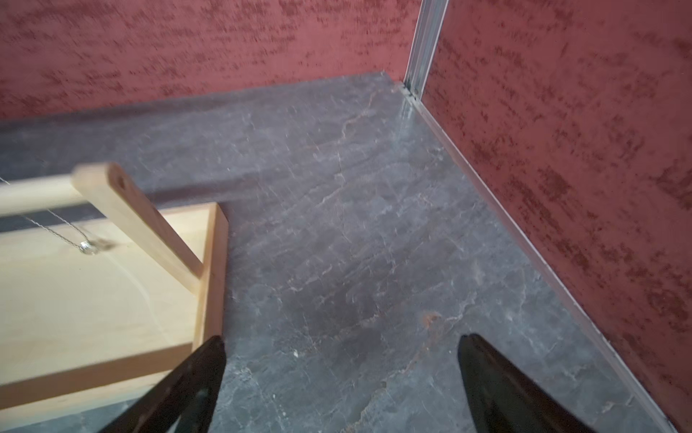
How far in the gripper's pointing direction does the wooden stand seen at (106, 318) lie beyond the fingertips?
Answer: Looks like 3.7 inches.
The wooden stand seen at (106, 318), left of the hand or right of it?
Answer: Easy: left.
